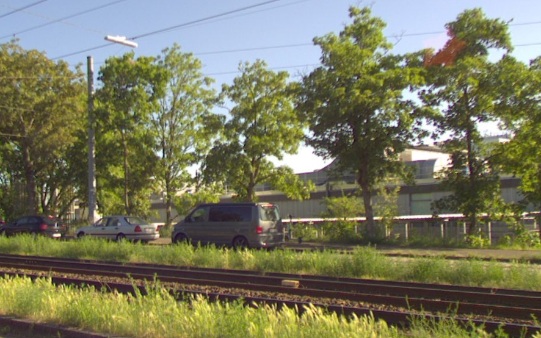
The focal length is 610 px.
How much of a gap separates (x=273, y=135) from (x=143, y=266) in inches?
865

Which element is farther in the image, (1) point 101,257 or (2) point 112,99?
(2) point 112,99

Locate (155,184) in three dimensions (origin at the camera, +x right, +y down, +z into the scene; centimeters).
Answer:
(-863, 114, 4512)

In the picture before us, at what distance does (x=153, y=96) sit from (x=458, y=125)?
17938 mm

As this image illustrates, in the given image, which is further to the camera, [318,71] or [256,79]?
[256,79]

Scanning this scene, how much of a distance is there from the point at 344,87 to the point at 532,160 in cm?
812

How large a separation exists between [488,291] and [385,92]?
16444mm

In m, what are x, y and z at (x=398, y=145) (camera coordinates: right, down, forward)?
(5.05, -0.90, 26.22)

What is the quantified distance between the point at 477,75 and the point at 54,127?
2596 cm

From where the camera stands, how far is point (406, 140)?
26.3m

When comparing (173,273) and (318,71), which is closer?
(173,273)

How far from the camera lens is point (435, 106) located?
28177mm

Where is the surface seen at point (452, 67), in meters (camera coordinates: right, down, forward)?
(7.29, -4.02, 27.15)

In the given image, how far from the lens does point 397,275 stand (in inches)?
523

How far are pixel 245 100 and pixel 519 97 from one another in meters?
14.7

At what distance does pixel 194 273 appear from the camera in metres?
14.0

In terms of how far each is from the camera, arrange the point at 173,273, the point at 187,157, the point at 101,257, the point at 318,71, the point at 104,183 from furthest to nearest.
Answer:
the point at 104,183
the point at 187,157
the point at 318,71
the point at 101,257
the point at 173,273

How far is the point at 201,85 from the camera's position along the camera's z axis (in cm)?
3987

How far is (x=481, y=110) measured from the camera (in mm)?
28420

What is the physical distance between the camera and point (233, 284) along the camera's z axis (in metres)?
13.1

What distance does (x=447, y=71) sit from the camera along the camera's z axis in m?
26.9

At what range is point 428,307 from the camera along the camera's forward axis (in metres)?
9.85

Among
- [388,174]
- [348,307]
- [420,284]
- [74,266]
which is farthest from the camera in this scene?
[388,174]
